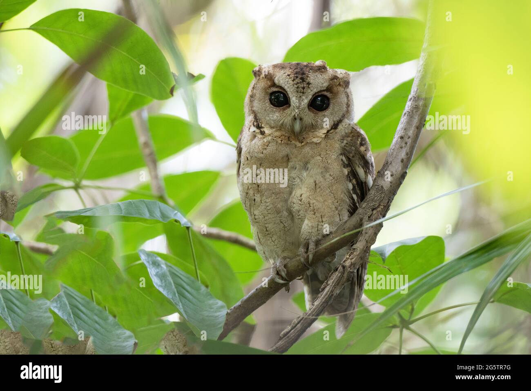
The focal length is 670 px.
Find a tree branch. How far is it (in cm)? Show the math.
Position in the image: (359, 219)
Edge pixels: (271, 349), (430, 3)
Apparent size = sqrt((430 - 271)**2 + (349 - 3)**2) = 381 px
Actual size ~ 26.5 cm
Distance = focal length * actual size / apparent size = 670 * 26.5 / 381 = 46.6 cm
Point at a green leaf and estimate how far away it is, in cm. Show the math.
Position in the image: (116, 46)
Edge pixels: (47, 16), (173, 83)
Apparent size = sqrt((173 - 47)**2 + (83 - 16)**2) = 143 px
Actual size ~ 10.3 cm
Distance = focal length * actual size / apparent size = 670 * 10.3 / 143 = 48.3 cm
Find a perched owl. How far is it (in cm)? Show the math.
Position in the image: (304, 171)
Edge pixels: (291, 63), (338, 335)
Apparent size = sqrt((338 - 291)**2 + (335 - 63)**2) = 276 px
Actual size ~ 23.3 cm
Distance = focal length * actual size / apparent size = 670 * 23.3 / 276 = 56.6 cm
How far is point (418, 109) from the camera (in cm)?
47.0
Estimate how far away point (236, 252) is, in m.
0.654
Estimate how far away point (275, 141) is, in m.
0.566
